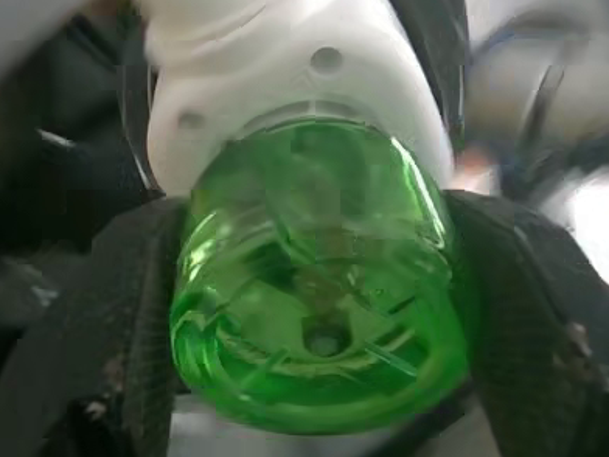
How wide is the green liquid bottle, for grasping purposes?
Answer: Around 3.6 cm across.
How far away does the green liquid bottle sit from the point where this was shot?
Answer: About 7.8 cm.
